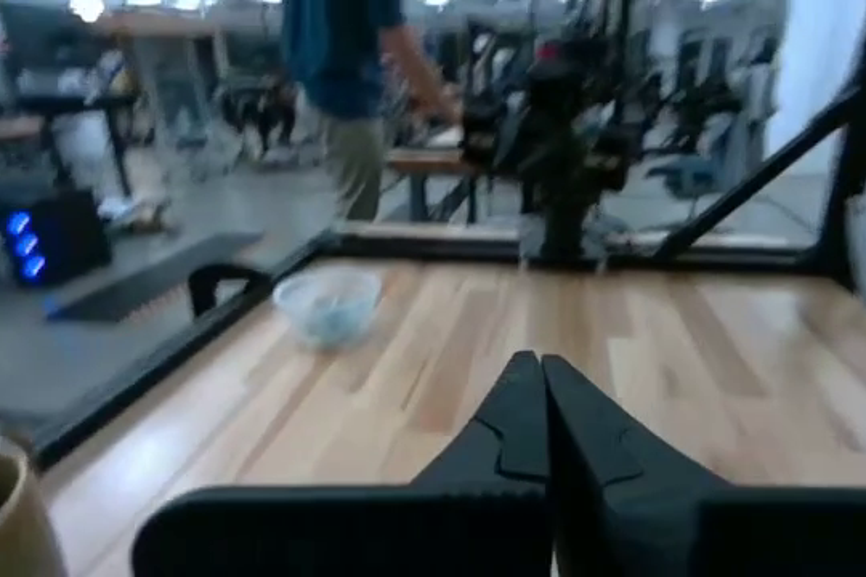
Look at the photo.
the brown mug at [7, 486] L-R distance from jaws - left by 214mm
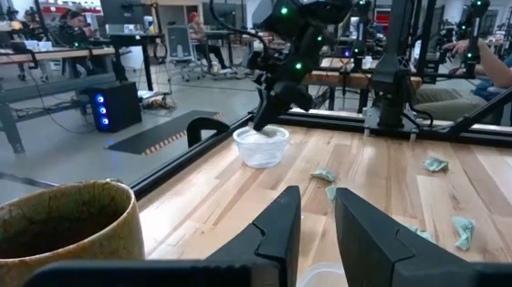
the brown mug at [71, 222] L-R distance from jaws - left by 202mm
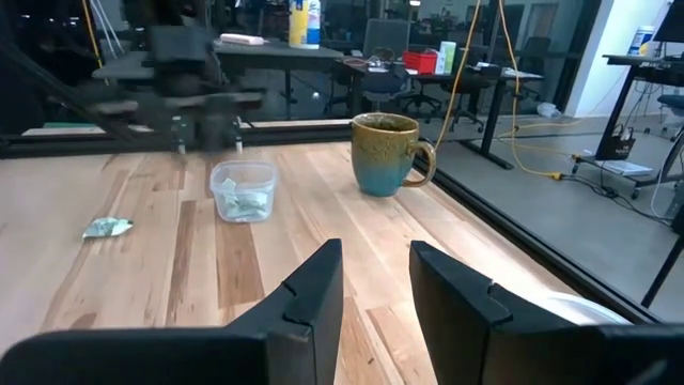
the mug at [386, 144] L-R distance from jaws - right by 44mm
